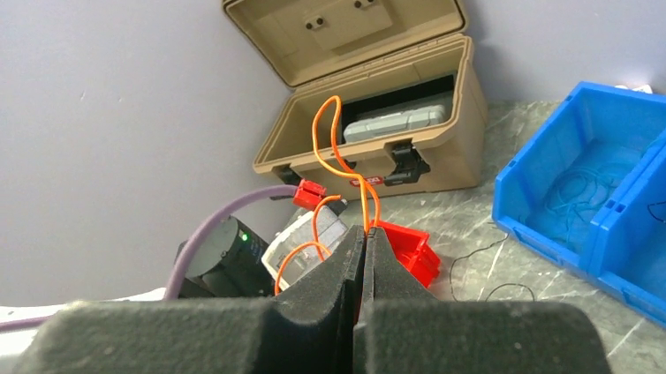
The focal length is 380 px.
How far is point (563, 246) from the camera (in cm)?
54.3
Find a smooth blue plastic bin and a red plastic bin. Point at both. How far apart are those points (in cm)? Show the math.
Smooth blue plastic bin: at (612, 125), depth ≈ 56.8 cm
Red plastic bin: at (417, 257), depth ≈ 56.8 cm
Offset in the image plane ≈ 35.1 cm
Depth offset = 56.8 - 56.8 = 0.0 cm
Distance = √(offset in the image plane² + depth offset²) = √(35.1² + 0.0²) = 35.1 cm
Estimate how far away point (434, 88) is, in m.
0.759
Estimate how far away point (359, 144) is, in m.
0.643
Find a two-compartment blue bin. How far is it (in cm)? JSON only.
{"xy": [631, 151], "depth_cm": 57.4}
